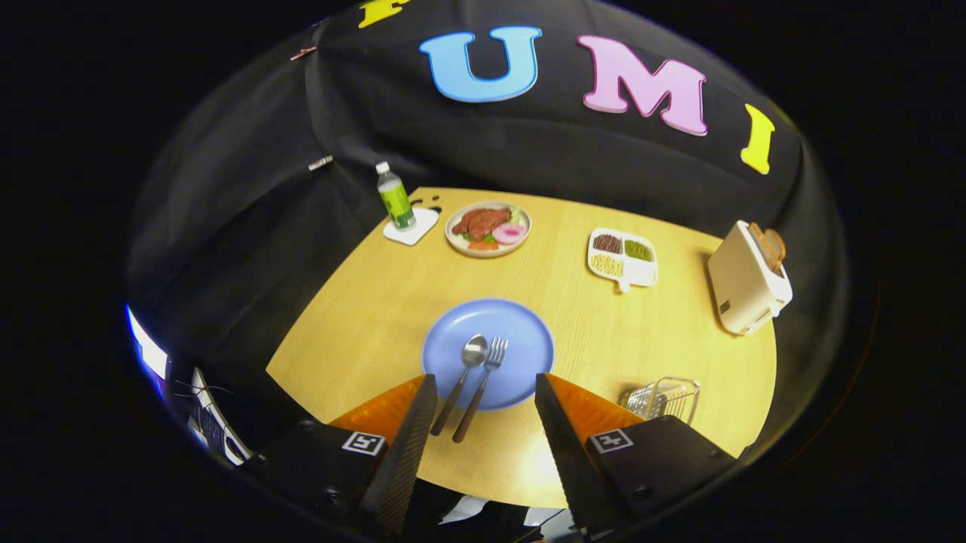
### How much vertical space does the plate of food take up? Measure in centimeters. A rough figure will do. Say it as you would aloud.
Four centimetres.

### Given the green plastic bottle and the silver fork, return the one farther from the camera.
The green plastic bottle.

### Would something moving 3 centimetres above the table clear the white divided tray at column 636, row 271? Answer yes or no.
Yes.

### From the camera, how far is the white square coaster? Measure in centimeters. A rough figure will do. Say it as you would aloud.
Sixty-six centimetres.

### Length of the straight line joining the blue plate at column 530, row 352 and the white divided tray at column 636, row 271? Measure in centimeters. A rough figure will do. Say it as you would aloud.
Thirty centimetres.

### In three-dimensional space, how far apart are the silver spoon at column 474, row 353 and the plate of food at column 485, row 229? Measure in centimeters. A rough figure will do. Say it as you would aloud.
Thirty-four centimetres.

